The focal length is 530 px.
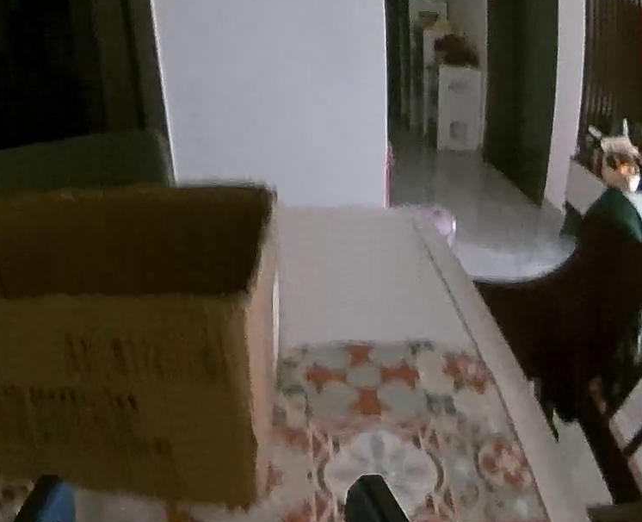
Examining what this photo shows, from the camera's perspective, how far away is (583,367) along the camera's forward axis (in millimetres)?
579

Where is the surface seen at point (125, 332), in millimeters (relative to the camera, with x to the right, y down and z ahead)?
(-88, 32, 226)

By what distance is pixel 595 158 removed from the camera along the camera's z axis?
2.070 meters

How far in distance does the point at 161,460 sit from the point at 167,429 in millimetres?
29

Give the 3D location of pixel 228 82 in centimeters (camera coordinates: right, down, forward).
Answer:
(-22.4, -47.3, 132.8)

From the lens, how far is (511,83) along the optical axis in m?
3.016

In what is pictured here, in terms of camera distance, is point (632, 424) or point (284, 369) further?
point (632, 424)

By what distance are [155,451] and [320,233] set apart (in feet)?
1.312

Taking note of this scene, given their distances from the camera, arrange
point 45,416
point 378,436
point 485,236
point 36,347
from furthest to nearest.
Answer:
point 485,236 → point 378,436 → point 45,416 → point 36,347

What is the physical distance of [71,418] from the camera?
0.839 feet

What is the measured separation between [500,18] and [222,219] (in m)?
3.259

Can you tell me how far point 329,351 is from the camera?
1.417ft

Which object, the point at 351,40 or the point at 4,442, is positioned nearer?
the point at 4,442

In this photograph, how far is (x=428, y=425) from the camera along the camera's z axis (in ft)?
1.181

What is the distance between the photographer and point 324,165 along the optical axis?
4.820 feet

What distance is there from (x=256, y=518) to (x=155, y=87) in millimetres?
1255

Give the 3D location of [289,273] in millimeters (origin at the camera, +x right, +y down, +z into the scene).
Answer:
(-32, 13, 545)

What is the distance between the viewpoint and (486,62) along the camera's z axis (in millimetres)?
3176

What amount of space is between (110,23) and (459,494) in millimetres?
1497

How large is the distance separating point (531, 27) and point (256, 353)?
119.52 inches

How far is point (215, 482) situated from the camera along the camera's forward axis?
0.914 feet

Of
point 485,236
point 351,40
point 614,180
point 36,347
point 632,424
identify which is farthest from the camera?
point 485,236
